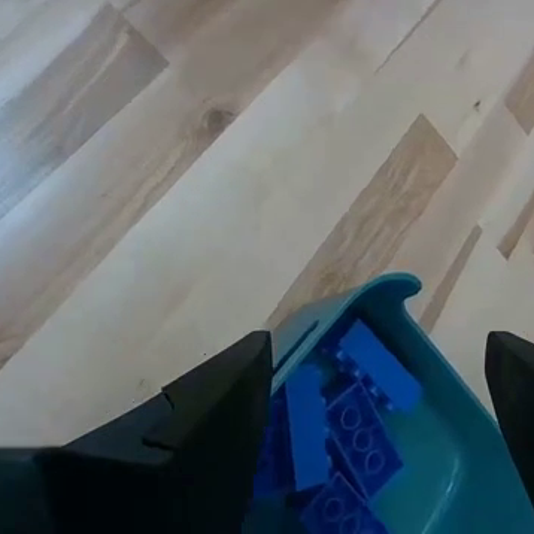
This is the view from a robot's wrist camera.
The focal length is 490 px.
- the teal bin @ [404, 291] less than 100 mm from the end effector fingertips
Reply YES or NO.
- NO.
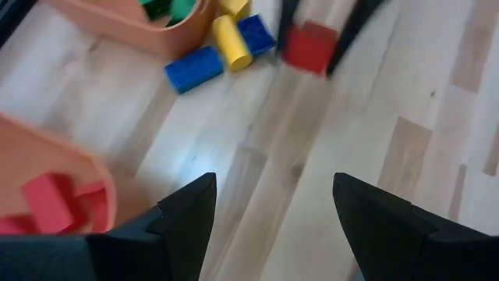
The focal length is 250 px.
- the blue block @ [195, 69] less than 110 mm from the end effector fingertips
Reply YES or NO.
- NO.
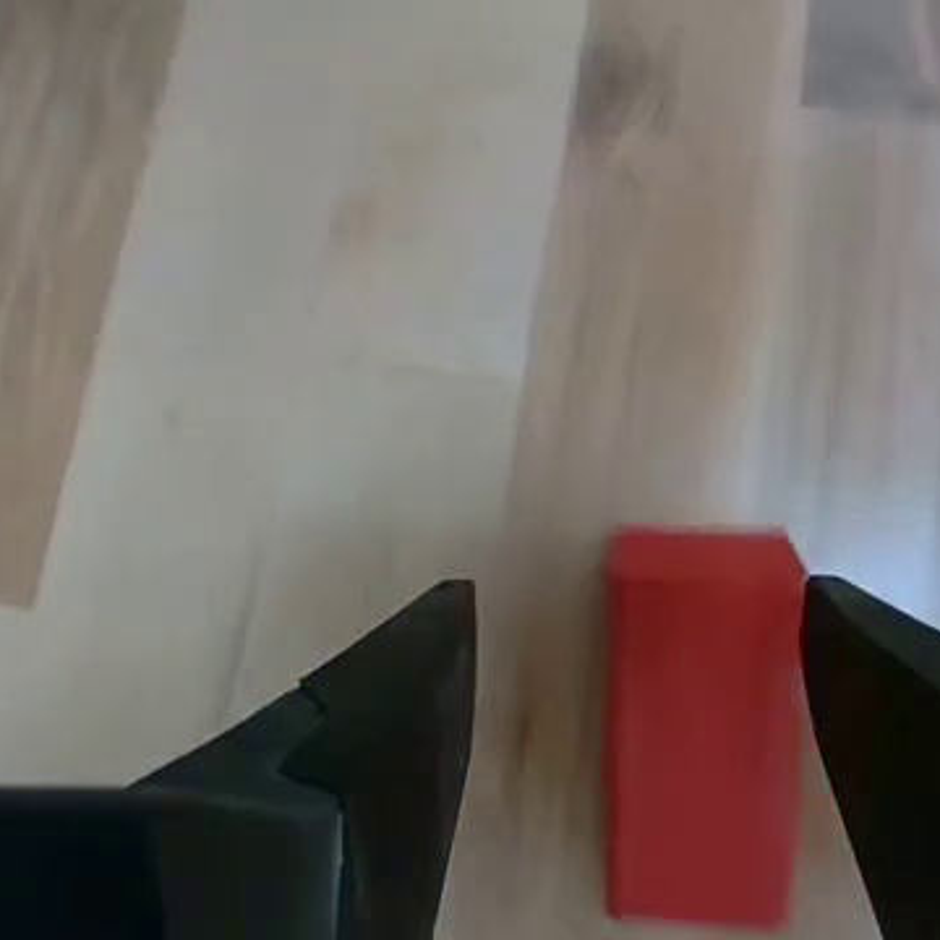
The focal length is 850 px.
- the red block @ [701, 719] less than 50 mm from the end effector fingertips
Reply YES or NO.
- YES.
